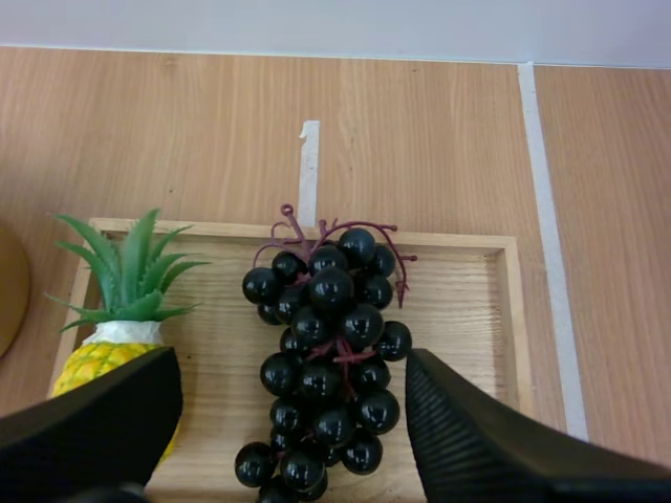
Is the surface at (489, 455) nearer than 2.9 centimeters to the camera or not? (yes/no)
no
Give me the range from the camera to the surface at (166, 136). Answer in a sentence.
The camera sees the surface at (166, 136) at a depth of 29.1 centimeters.
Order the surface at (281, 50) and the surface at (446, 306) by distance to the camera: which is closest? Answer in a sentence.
Looking at the surface at (281, 50) and the surface at (446, 306), the camera sits closer to the surface at (446, 306).
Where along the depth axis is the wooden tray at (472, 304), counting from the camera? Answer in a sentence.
From the viewpoint of this photo, the wooden tray at (472, 304) is 24.9 centimeters away.
